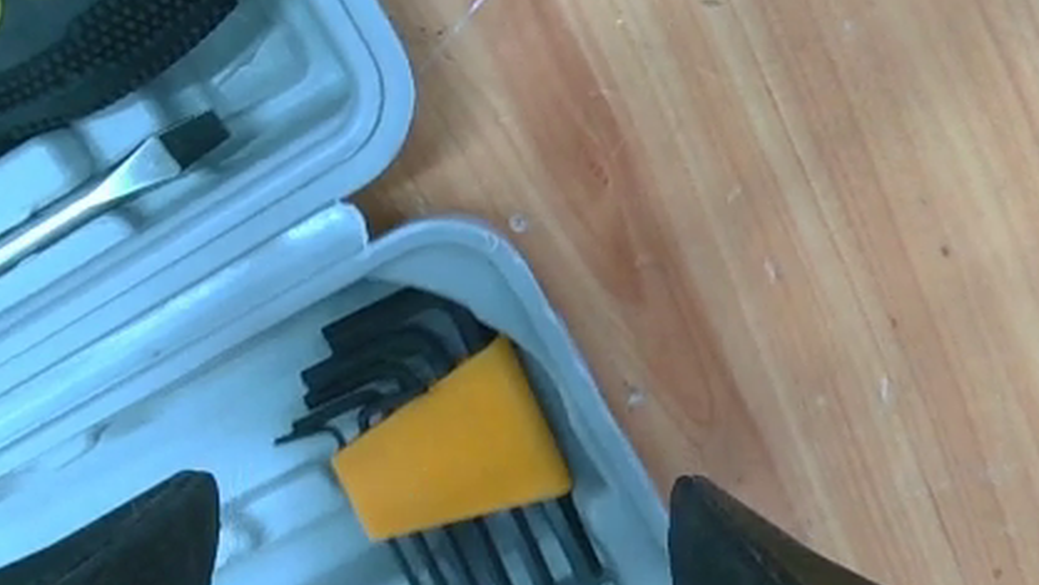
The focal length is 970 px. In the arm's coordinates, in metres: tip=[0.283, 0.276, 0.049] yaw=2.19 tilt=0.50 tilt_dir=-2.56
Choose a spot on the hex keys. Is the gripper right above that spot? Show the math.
Hex keys: at (439, 454)
Spot straight below the gripper: (441, 455)
Error right in the image ~ 0.000 m
Error up in the image ~ 0.000 m
Image right, in the arm's axes = (cos(yaw), sin(yaw)) = (cos(2.19), sin(2.19)) = (-0.580, 0.814)
Image up, in the arm's axes = (-sin(yaw), cos(yaw)) = (-0.814, -0.580)
Move = error right * image right + error up * image up = 0.000 * (-0.580, 0.814) + 0.000 * (-0.814, -0.580) = (0.000, 0.000) m
Target = tip + move = (0.283, 0.276) + (0.000, 0.000) = (0.283, 0.276) m
Length of the move = sqrt(0.000**2 + 0.000**2) = 0.000 m
Lined up (within 0.02 m)? 0.000 < 0.02, so yes
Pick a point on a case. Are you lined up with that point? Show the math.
Case: at (399, 80)
Spot straight below the gripper: (441, 455)
Error right in the image ~ -0.004 m
Error up in the image ~ 0.062 m
Image right, in the arm's axes = (cos(yaw), sin(yaw)) = (cos(2.19), sin(2.19)) = (-0.580, 0.814)
Image up, in the arm's axes = (-sin(yaw), cos(yaw)) = (-0.814, -0.580)
Move = error right * image right + error up * image up = -0.004 * (-0.580, 0.814) + 0.062 * (-0.814, -0.580) = (-0.048, -0.039) m
Target = tip + move = (0.283, 0.276) + (-0.048, -0.039) = (0.235, 0.237) m
Length of the move = sqrt((-0.048)**2 + (-0.039)**2) = 0.062 m
Lined up (within 0.02 m)? 0.062 >= 0.02, so no
